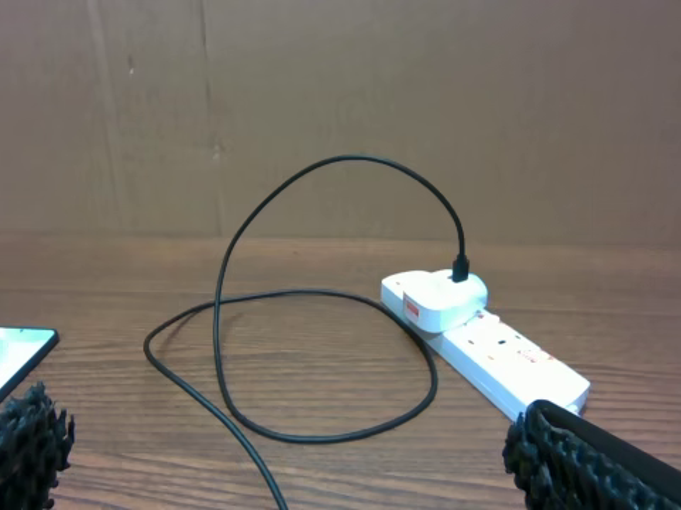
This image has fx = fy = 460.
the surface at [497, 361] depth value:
0.364 metres.
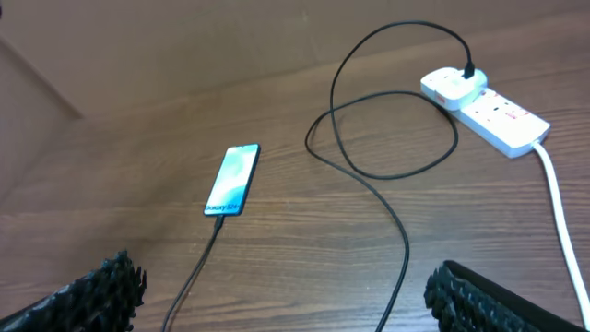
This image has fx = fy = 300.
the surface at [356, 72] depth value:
0.651 metres.
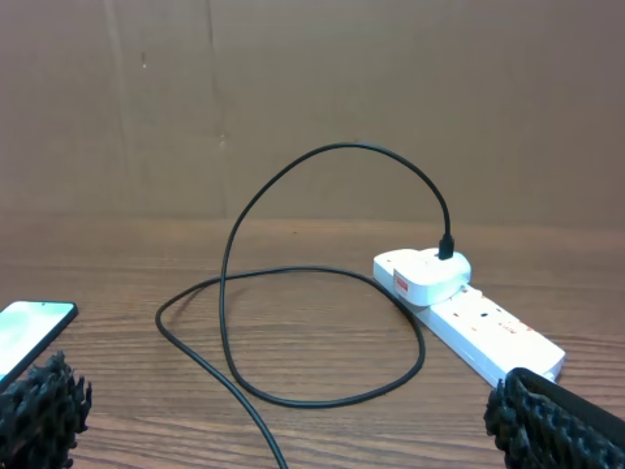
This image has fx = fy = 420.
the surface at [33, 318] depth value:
0.406 metres.
